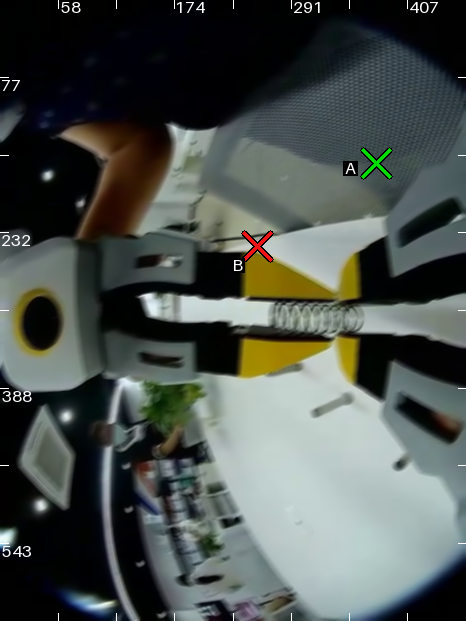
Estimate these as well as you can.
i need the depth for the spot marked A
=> 5.3 inches
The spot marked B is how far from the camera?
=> 16.6 inches
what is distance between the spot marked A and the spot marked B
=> 12.0 inches
